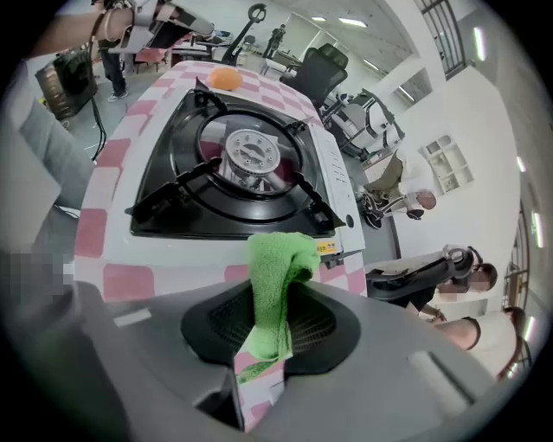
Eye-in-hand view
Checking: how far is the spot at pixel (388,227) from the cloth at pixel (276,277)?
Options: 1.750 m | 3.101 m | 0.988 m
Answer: 3.101 m
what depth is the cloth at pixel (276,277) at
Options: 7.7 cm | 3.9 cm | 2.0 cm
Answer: 7.7 cm
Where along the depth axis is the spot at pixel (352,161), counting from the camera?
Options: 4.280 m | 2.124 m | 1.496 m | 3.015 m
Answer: 2.124 m
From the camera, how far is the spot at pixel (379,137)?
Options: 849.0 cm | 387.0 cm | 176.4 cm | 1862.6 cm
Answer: 176.4 cm
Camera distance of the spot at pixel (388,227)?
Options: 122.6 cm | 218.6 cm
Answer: 218.6 cm
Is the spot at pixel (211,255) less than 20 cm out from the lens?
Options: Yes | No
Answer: Yes
